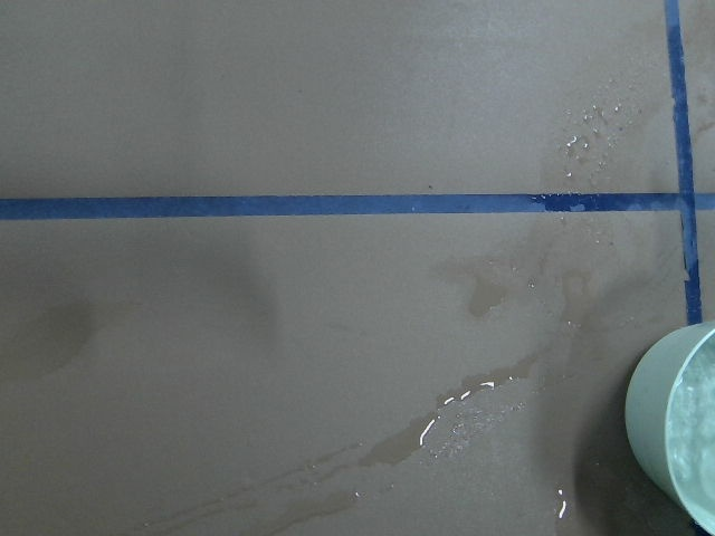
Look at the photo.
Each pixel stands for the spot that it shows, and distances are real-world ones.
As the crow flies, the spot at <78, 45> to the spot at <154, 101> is 0.043 metres.
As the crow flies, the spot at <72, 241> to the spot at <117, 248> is 0.020 metres.
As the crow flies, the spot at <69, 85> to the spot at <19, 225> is 0.069 metres.
